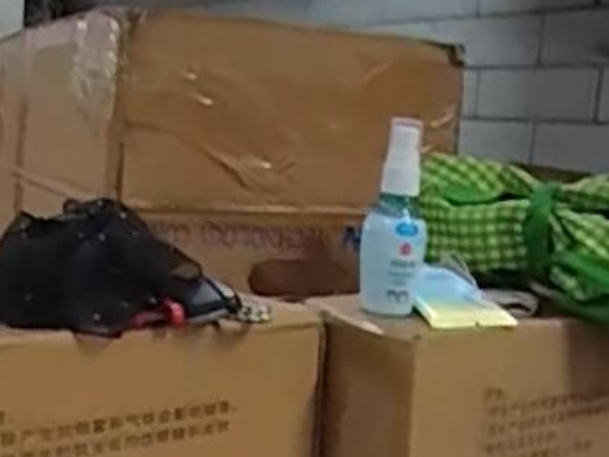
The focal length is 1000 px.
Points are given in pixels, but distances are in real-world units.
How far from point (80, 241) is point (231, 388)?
0.402 feet

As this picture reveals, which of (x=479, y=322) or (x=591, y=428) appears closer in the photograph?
(x=479, y=322)

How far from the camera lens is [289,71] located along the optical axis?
84.9cm

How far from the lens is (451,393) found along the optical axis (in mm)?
594

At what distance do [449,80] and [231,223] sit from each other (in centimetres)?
24.1

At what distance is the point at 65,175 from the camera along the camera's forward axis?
3.372 ft

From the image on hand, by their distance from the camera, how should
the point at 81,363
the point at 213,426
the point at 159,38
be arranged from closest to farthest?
the point at 81,363 < the point at 213,426 < the point at 159,38

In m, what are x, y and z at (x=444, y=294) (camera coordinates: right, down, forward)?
(0.091, 0.043, 0.656)

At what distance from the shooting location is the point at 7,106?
3.943 ft

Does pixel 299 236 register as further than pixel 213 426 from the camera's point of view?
Yes

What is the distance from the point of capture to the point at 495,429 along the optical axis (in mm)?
627

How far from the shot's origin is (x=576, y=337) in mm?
661

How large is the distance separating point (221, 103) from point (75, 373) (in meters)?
0.372

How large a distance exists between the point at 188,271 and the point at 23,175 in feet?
1.784

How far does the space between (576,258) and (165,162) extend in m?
0.330

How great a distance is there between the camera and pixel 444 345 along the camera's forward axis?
587 mm

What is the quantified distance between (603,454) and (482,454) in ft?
0.436

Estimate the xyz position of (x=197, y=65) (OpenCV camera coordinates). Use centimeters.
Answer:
(-8.6, -13.0, 80.0)

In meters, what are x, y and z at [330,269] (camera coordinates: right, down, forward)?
(0.023, 0.036, 0.868)

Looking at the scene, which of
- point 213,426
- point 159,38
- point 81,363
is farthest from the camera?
point 159,38

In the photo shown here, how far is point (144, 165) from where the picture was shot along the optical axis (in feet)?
2.607

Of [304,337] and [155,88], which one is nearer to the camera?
[304,337]

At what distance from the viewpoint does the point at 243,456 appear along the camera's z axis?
1.923 ft
